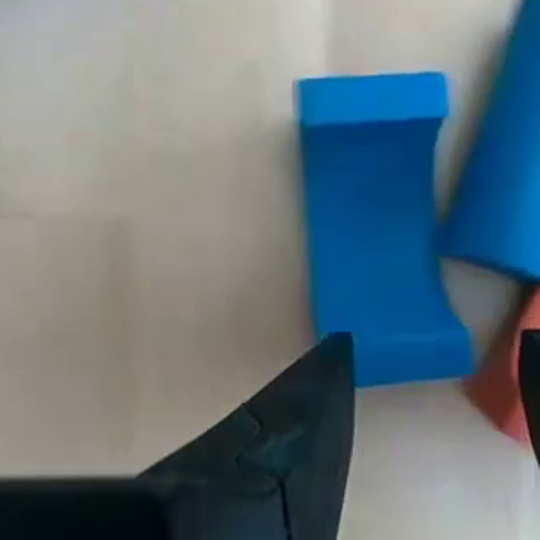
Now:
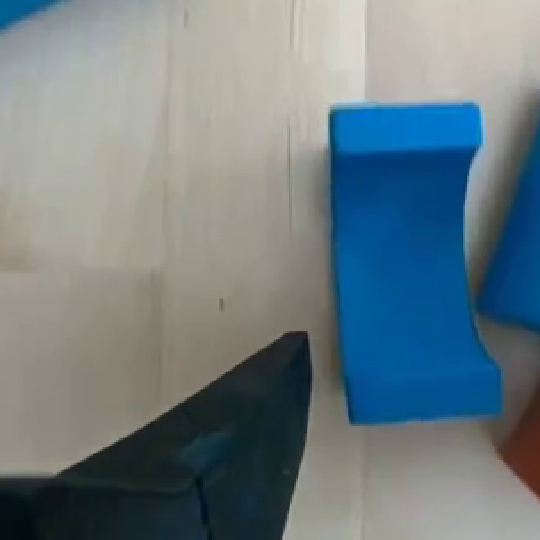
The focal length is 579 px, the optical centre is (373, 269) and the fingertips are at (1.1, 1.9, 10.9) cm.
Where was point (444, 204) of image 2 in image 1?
[412, 170]
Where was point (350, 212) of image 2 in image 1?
[319, 178]
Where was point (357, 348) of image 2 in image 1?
[330, 304]
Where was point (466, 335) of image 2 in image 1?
[435, 300]
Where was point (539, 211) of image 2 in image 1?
[500, 150]
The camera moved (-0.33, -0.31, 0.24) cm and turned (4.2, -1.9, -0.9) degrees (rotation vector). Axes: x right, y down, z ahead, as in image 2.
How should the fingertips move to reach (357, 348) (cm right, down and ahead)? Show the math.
Same point in image 1: (330, 304)
Lens distortion: small
With the camera's turn undone = (330, 304) rotated by (-4.2, 1.9, 0.9) degrees = (348, 346)
Disparity in x = 348 - 357 = -9 px, too small to triangulate
Depth by eye ~ 12.0 cm
Right of the camera = (x - centre x) * depth / focal length = (357 - 373) * 12.0 / 579 = -0.3 cm
Down from the camera = (y - centre y) * depth / focal length = (348 - 269) * 12.0 / 579 = 1.6 cm
From the fingertips = (right, down, depth) - fingertips = (-0.3, 1.6, 12.0) - (1.1, 1.9, 10.9) = (-1.4, -0.3, 1.1) cm
Is that point where the fingertips would close? maybe
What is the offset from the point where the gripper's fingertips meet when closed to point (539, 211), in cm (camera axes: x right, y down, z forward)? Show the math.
Same point in image 1: (500, 150)
Lens distortion: small
With the camera's turn undone = (500, 150) rotated by (-4.2, 1.9, 0.9) degrees = (520, 195)
Disparity in x = 520 - 539 = -19 px
Pixels from centre = 520 - 373 = 147 px
Depth = (focal length * move right - pixels from centre * move ahead) / disparity = (579 * (-0.33) - 147 * 0.24) / (-19) = (-191.07 - 35.28) / (-19) = -226.35 / (-19) = 11.9 cm
Right of the camera = (x - centre x) * depth / focal length = (539 - 373) * 11.9 / 579 = 3.4 cm
Down from the camera = (y - centre y) * depth / focal length = (211 - 269) * 11.9 / 579 = -1.2 cm
From the fingertips = (right, down, depth) - fingertips = (3.4, -1.2, 11.9) - (1.1, 1.9, 10.9) = (2.3, -3.1, 1.0) cm
Is that point where the fingertips would close? no
